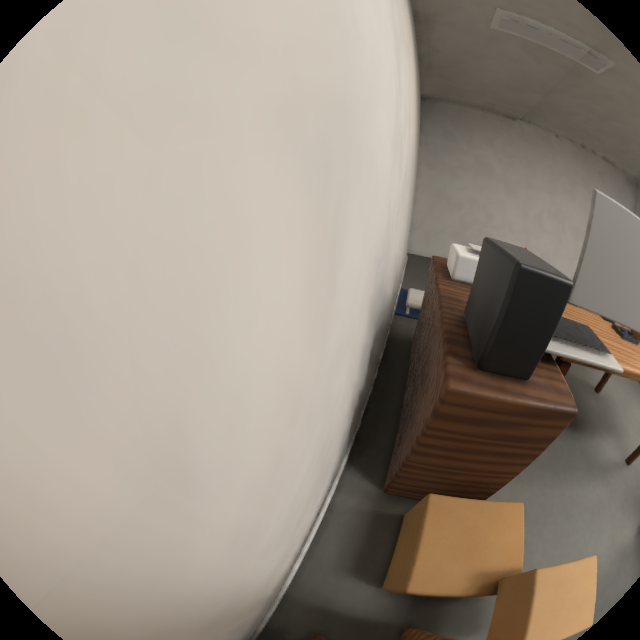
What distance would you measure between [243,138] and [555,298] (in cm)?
63.8

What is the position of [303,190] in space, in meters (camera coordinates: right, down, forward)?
(-0.011, -0.085, 0.147)

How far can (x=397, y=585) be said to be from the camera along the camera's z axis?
1.330ft

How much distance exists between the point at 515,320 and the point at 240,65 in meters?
0.627

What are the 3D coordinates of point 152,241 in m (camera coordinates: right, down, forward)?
(-0.053, -0.025, 0.063)

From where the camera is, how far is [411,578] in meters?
0.379

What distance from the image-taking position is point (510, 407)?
18.09 inches

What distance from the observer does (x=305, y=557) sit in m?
0.620

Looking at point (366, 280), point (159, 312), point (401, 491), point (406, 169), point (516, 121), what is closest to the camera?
point (159, 312)

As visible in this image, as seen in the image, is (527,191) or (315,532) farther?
(527,191)

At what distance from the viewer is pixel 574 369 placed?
1.454m

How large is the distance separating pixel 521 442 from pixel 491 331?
0.373 m

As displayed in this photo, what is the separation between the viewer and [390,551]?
2.064 ft

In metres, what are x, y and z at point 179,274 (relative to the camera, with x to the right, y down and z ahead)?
(-0.050, -0.016, 0.077)

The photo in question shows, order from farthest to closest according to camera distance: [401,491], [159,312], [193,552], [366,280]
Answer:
[401,491], [366,280], [193,552], [159,312]

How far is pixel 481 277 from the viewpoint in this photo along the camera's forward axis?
2.107 ft

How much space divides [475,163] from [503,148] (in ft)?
2.164

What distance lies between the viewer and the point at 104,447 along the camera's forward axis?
0.171ft

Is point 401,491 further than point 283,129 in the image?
Yes

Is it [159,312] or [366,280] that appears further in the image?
[366,280]

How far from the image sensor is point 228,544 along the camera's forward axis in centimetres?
13.9

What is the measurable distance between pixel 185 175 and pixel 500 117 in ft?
16.881

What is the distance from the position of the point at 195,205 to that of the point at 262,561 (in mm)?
434
